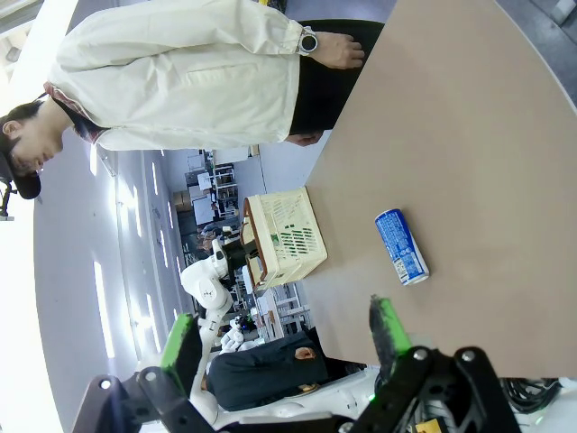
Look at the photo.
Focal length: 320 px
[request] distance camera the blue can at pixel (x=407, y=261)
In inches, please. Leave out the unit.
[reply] 20.6
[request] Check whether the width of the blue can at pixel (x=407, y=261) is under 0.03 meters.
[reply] No
